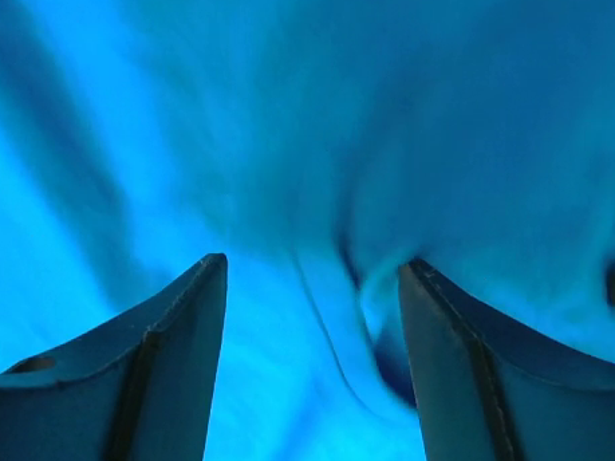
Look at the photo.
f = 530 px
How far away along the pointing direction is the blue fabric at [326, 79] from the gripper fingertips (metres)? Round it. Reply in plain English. The remaining forward travel before the fingers are even with the blue fabric is 0.02 m.
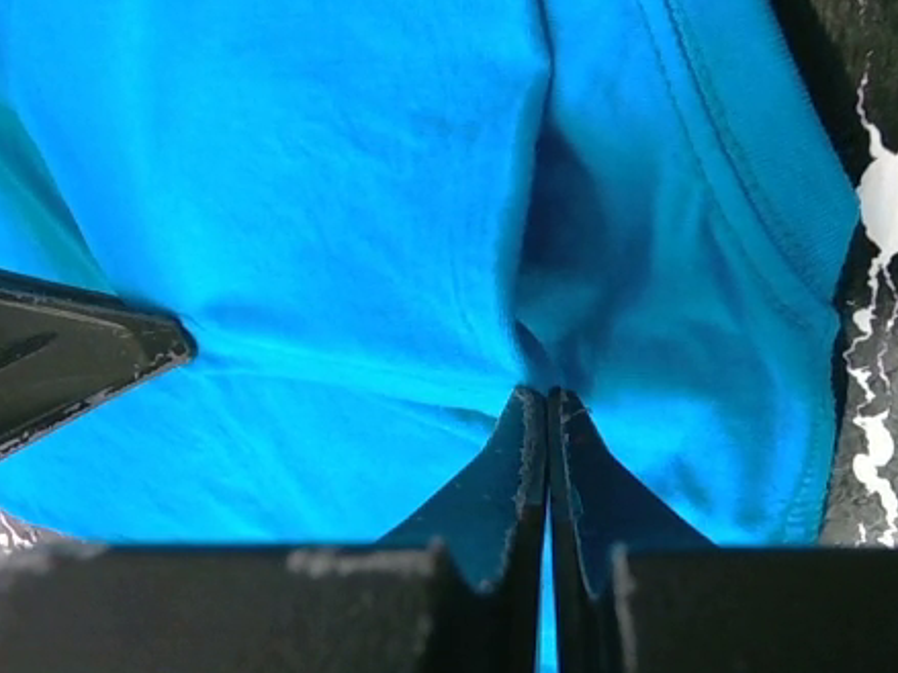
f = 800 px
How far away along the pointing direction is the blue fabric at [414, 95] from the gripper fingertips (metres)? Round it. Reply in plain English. The remaining forward travel before the fingers are even with the blue fabric is 0.05 m.
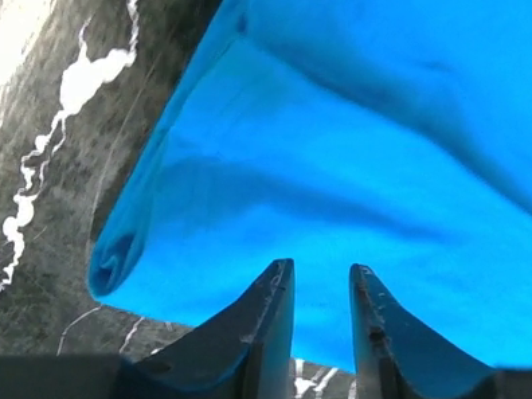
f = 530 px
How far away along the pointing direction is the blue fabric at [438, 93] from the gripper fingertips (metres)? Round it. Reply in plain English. The remaining forward travel before the fingers are even with the blue fabric is 0.08 m.
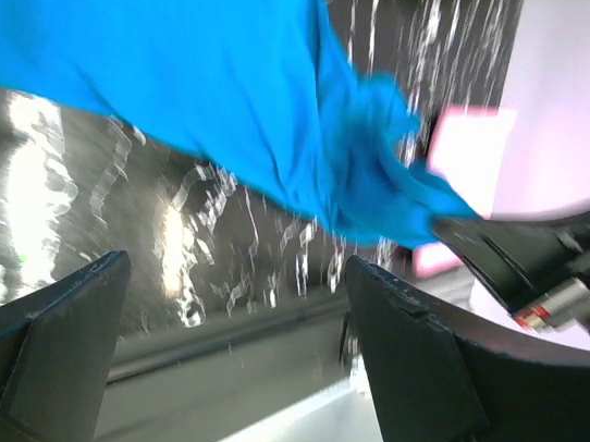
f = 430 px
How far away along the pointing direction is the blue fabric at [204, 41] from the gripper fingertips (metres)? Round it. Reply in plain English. The remaining forward travel before the fingers are even with the blue fabric is 0.25 m.
